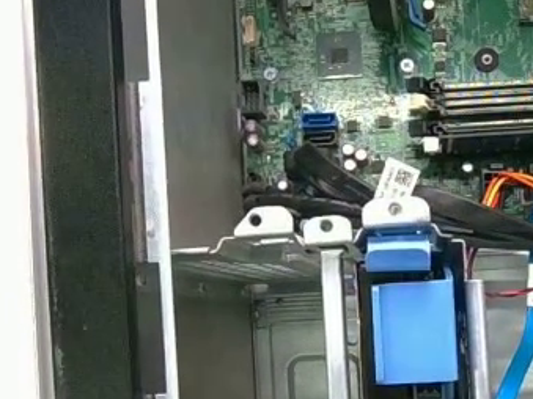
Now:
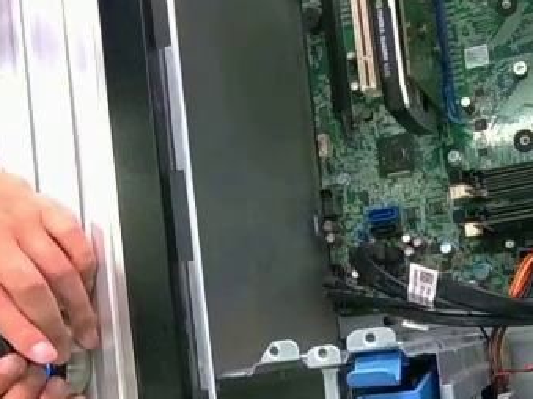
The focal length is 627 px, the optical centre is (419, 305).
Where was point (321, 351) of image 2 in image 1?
[324, 223]
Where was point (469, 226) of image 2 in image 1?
[428, 141]
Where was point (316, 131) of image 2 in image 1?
[241, 12]
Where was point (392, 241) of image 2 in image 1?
[330, 151]
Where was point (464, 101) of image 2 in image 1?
[427, 4]
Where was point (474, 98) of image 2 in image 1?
[434, 4]
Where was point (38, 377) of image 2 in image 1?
out of view
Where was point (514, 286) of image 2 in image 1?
[486, 207]
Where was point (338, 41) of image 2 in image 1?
out of view
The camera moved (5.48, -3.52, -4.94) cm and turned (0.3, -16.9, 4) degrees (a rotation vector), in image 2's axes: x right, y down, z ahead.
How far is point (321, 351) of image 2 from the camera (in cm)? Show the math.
Same point in image 1: (324, 223)
Lens distortion: small
With the camera's turn undone = (324, 223) rotated by (-0.3, 16.9, -4) degrees = (505, 227)
Parallax in x = 505 − 321 = 184 px
Pixels from centre = 505 − 419 = 86 px
Depth = (focal length × move right − pixels from centre × move ahead) / parallax = (627 × 5.48 − 86 × (-4.94)) / 184 = (3435.96 − (-424.84)) / 184 = 3860.8 / 184 = 21.0 cm
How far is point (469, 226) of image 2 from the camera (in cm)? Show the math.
Same point in image 1: (428, 141)
Lens distortion: small
With the camera's turn undone = (428, 141) rotated by (-0.3, 16.9, -4) degrees = (607, 130)
Parallax in x = 607 − 469 = 138 px
Pixels from centre = 607 − 419 = 188 px
Depth = (focal length × move right − pixels from centre × move ahead) / parallax = (627 × 5.48 − 188 × (-4.94)) / 138 = (3435.96 − (-928.72)) / 138 = 4364.68 / 138 = 31.6 cm
